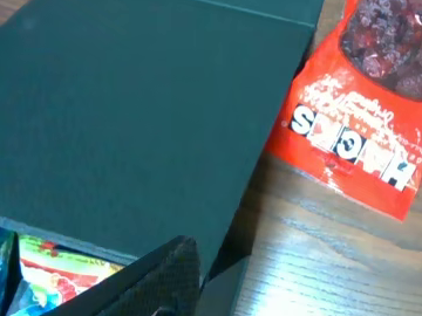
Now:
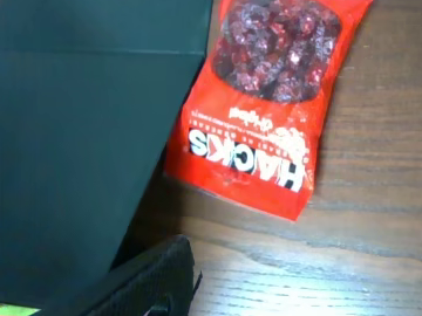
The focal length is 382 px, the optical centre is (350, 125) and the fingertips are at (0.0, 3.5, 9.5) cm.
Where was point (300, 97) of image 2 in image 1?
out of view
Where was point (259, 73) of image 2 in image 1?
[388, 61]
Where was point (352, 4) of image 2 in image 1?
out of view
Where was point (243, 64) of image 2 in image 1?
[370, 49]
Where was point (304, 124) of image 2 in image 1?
out of view
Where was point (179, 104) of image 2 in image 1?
[291, 77]
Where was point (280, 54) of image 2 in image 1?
[411, 47]
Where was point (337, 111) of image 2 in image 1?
out of view
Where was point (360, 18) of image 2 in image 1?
out of view
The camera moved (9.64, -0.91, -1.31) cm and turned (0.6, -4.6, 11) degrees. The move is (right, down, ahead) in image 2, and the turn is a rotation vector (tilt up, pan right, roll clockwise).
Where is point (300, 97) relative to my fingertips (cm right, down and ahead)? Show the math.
Match in image 1: out of view, so can't triangulate
Depth by eye ≈ 25.2 cm
Right of the camera = (x - centre x) × depth / focal length = (300 - 350) × 25.2 / 382 = -3.3 cm
Down from the camera = (y - centre y) × depth / focal length = (97 - 125) × 25.2 / 382 = -1.8 cm
From the fingertips = (right, down, depth) - fingertips = (-3.3, -1.8, 25.2) - (0.0, 3.5, 9.5) = (-3.3, -5.3, 15.7) cm
Would the fingertips close on that exact spot? no
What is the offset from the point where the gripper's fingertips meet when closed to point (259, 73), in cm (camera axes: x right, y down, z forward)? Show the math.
Match in image 1: (388, 61)
Lens distortion: small
With the camera's turn undone = (388, 61) rotated by (-0.6, 4.6, -11) degrees = (406, 55)
Disparity in x = 406 - 259 = 147 px
Pixels from centre = 406 - 350 = 56 px
Depth = (focal length × move right - pixels from centre × move ahead) / disparity = (382 × 9.64 - 56 × (-1.31)) / 147 = (3682.48 - (-73.36)) / 147 = 3755.84 / 147 = 25.5 cm
Right of the camera = (x - centre x) × depth / focal length = (259 - 350) × 25.5 / 382 = -6.1 cm
Down from the camera = (y - centre y) × depth / focal length = (73 - 125) × 25.5 / 382 = -3.5 cm
From the fingertips = (right, down, depth) - fingertips = (-6.1, -3.5, 25.5) - (0.0, 3.5, 9.5) = (-6.1, -7.0, 16.0) cm
Would the fingertips close on that exact spot? no
